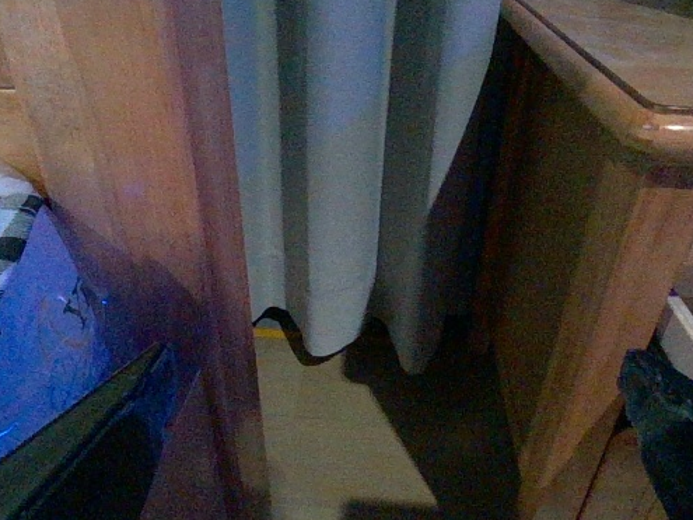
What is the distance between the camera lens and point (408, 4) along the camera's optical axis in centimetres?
61.1

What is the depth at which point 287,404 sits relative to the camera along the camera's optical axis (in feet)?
2.576

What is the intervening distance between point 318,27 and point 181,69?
404 mm

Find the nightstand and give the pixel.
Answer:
[598,258]

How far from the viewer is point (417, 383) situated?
81.9 centimetres

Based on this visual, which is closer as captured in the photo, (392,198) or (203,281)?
(203,281)

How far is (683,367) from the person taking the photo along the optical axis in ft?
1.081

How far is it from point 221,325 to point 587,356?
0.250m

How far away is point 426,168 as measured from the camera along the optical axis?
0.669 metres

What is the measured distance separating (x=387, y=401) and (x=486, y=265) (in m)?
0.236

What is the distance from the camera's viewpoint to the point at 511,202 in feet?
2.090

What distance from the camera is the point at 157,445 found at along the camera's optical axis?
95 millimetres

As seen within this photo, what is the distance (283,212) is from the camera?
0.758 metres

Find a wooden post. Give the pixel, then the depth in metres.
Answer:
(123, 132), 0.227 metres

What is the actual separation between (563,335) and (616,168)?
5.85 inches

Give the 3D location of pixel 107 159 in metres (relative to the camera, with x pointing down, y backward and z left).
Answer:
(-0.043, -0.235, 0.101)

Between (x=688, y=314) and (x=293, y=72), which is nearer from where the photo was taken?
(x=688, y=314)

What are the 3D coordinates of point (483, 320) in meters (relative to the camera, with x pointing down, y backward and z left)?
(0.087, -0.809, -0.198)

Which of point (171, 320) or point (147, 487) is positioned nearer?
point (147, 487)
